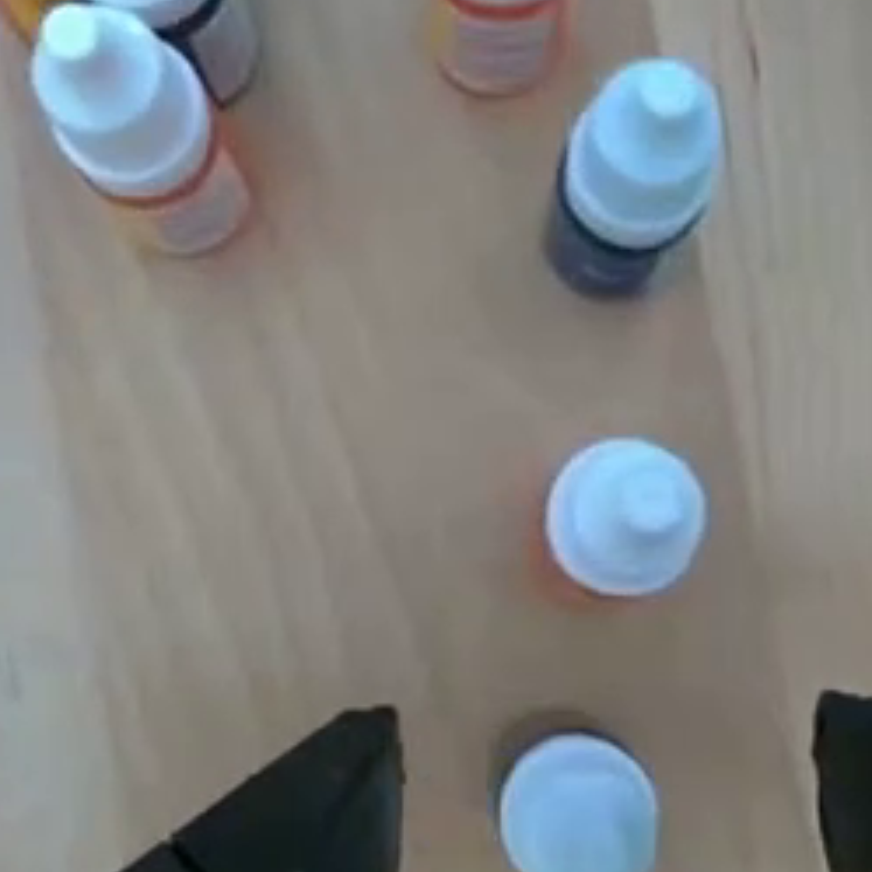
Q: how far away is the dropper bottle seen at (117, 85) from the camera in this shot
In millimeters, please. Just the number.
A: 120
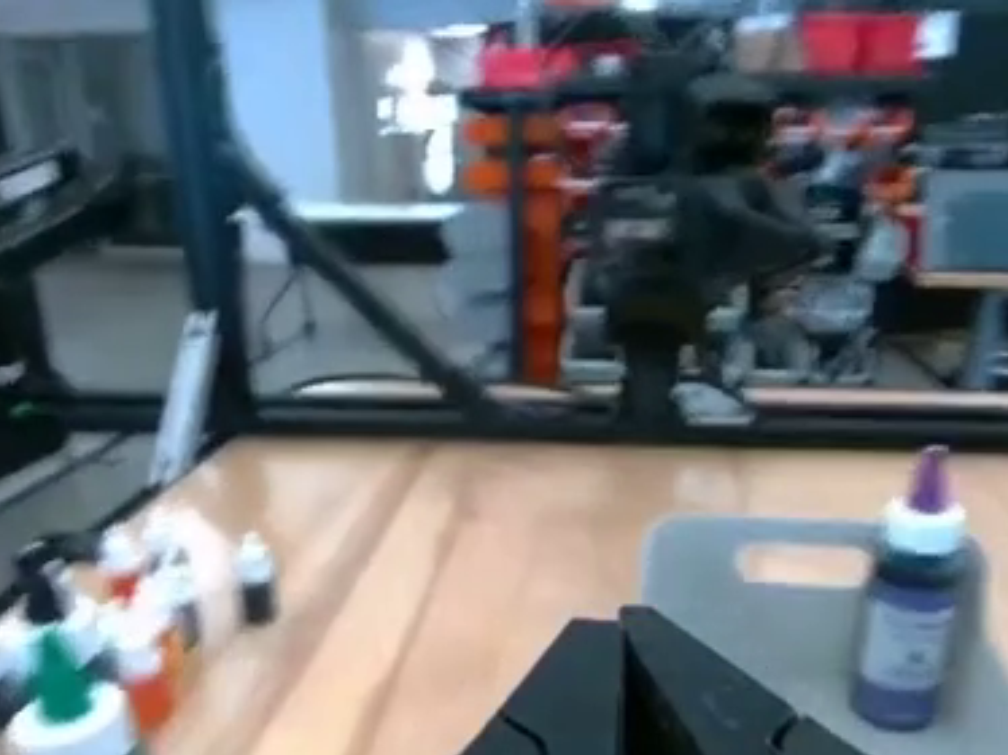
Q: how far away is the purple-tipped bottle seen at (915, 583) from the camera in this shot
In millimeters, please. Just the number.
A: 344
